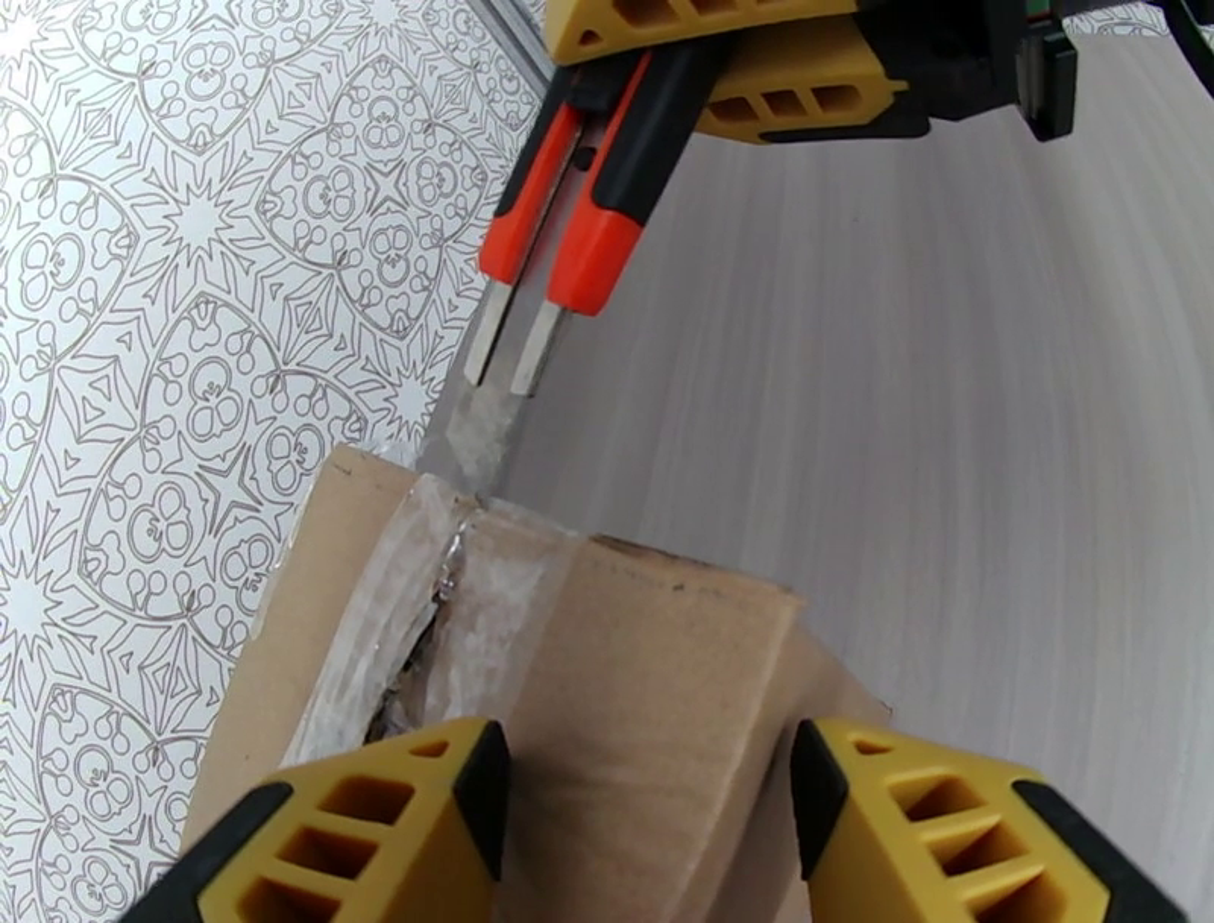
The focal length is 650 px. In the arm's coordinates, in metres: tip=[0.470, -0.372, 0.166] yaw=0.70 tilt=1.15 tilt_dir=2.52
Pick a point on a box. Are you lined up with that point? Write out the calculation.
Box: pixel (647, 677)
Spot straight below the gripper: (658, 754)
Error right in the image ≈ 0.003 m
Error up in the image ≈ 0.010 m
Image right, in the arm's axes = (cos(yaw), sin(yaw)) = (cos(0.70), sin(0.70)) = (0.765, 0.644)
Image up, in the arm's axes = (-sin(yaw), cos(yaw)) = (-0.644, 0.765)
Move = error right * image right + error up * image up = 0.003 * (0.765, 0.644) + 0.010 * (-0.644, 0.765) = (-0.004, 0.010) m
Goal = tip + move = (0.470, -0.372) + (-0.004, 0.010) = (0.466, -0.362) m
Distance to move = sqrt((-0.004)^2 + 0.010^2) = 0.011 m
Lined up (within 0.02 m)? 0.011 < 0.02, so yes
